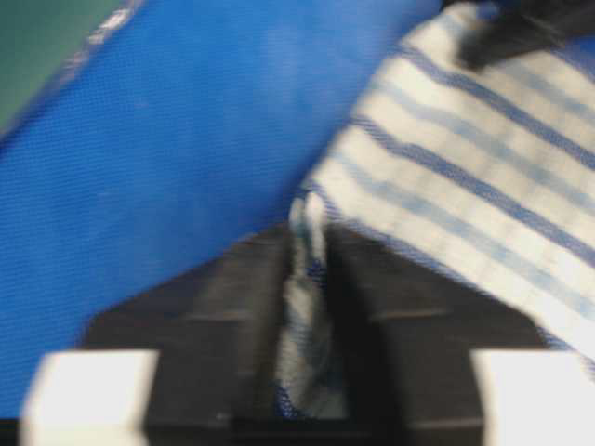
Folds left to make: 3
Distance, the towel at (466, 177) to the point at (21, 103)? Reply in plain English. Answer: Roughly 131 millimetres.
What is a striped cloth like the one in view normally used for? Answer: A cloth like this is normally used for drying or wiping things.
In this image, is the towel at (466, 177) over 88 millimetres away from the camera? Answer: yes
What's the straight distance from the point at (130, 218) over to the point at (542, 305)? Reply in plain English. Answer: Best guess: 120 millimetres.
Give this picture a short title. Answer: Gripper pinching a striped cloth
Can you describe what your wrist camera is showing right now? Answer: A pale cloth with blue stripes lies over a bright blue surface, and part of it is bunched up between dark gripper fingers at the bottom. Another dark object touches the cloth at the top right, and there is a green area in the top left corner. The picture is rather blurry.
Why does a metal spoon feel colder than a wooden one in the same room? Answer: Metal conducts heat away from your hand faster than wood does.
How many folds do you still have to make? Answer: I still have 3 folds to make.
